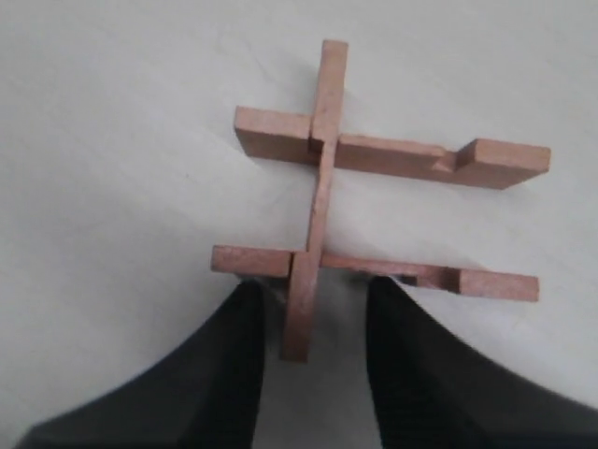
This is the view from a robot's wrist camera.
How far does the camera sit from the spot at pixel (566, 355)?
Approximately 127 millimeters

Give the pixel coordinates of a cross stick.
(318, 200)

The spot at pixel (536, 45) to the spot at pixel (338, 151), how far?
Approximately 75 millimeters

